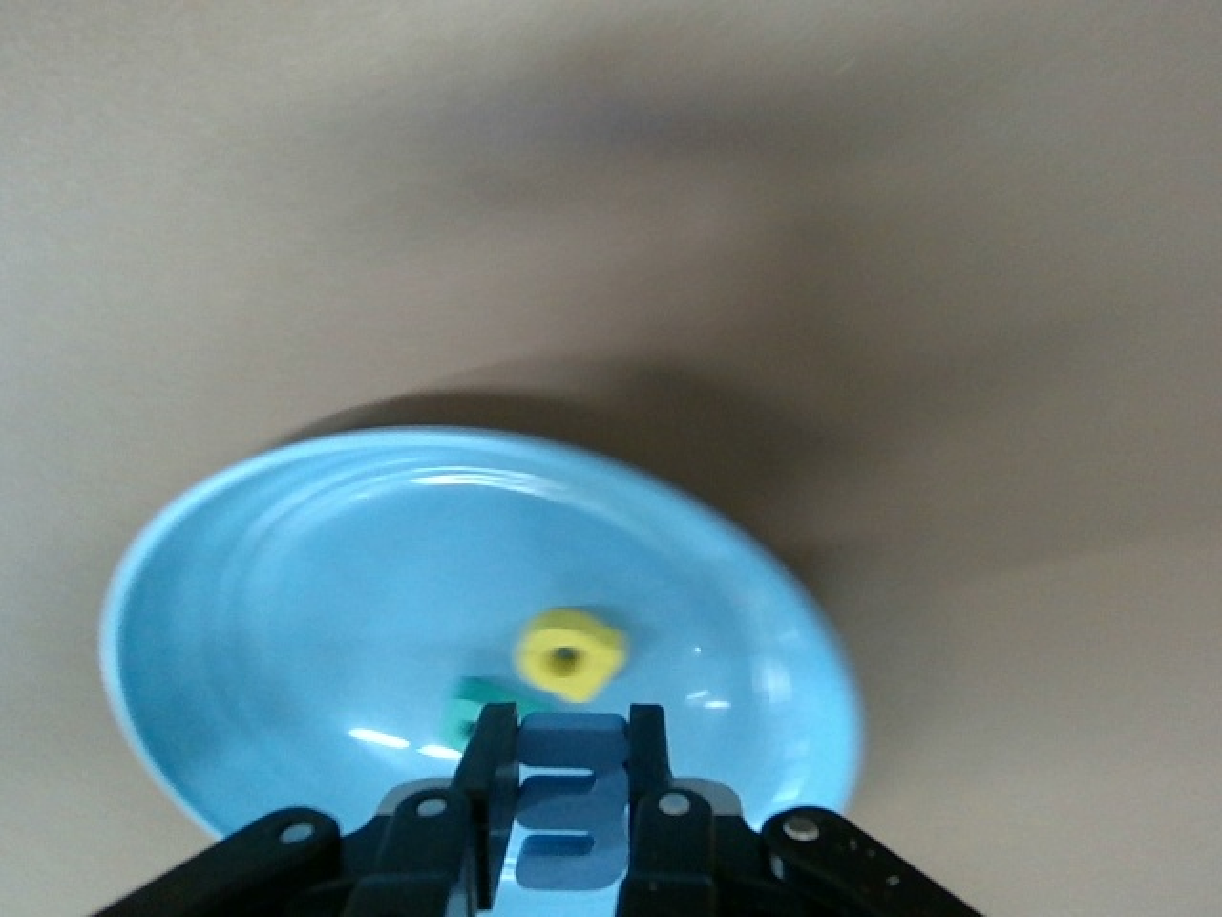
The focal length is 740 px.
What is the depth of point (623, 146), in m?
0.142
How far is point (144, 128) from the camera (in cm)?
14.7
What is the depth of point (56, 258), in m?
0.162
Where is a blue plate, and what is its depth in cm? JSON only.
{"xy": [298, 616], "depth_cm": 20.3}
